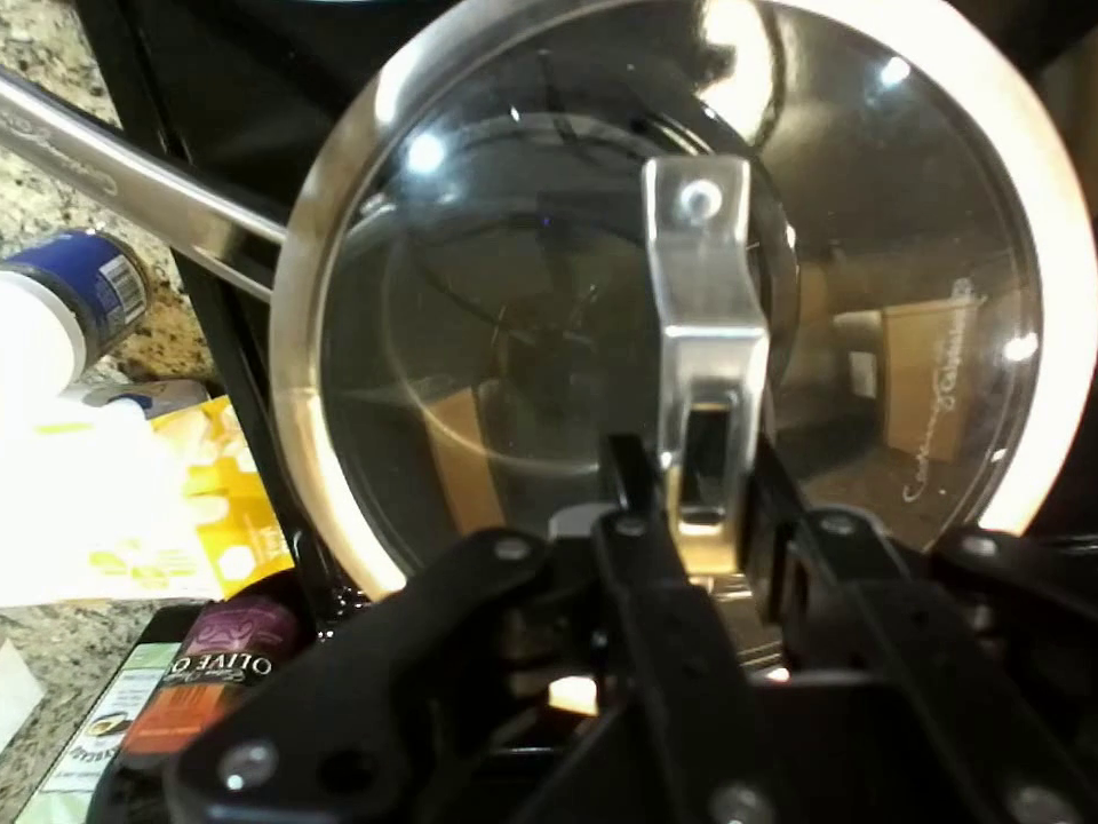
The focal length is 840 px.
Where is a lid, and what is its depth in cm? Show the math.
Position in the image: (919, 270)
Endpoints: (274, 310), (1092, 238)
Size in the image = sqrt((1092 - 274)**2 + (310 - 238)**2) = 821 px
Real size ~ 17.6 cm
Depth = focal length * real size / size in the image = 840 * 17.6 / 821 = 18.0 cm
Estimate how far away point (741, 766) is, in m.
0.072
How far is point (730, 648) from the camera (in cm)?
9.2
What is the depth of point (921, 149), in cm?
17.6
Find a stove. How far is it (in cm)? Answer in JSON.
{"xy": [238, 76], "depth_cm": 36.0}
